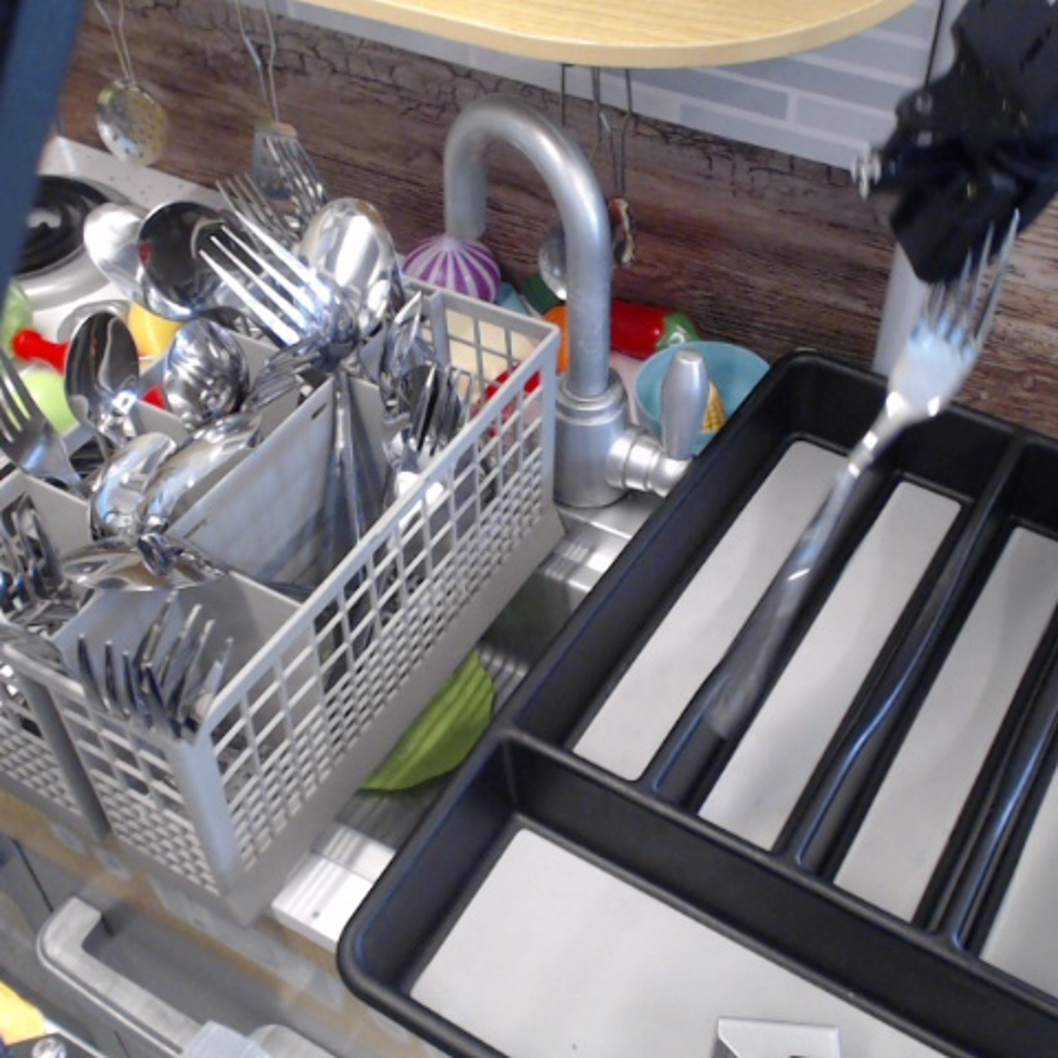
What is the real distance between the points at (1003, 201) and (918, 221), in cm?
3.4
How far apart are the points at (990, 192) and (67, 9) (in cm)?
32.5
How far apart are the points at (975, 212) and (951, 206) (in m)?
0.007
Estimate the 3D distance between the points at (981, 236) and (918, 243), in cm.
2.0
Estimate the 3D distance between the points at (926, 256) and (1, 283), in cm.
34.1
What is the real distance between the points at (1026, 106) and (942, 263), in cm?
6.1
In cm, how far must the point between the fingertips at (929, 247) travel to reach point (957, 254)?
1.0
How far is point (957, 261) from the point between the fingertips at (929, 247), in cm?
1.0
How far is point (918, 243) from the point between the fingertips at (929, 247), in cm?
1.2
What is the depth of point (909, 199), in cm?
42.9
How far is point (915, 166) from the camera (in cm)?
38.8
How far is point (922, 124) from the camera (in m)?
0.368
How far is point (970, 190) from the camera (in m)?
0.395
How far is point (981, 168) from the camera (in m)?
0.391
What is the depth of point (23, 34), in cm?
11.8
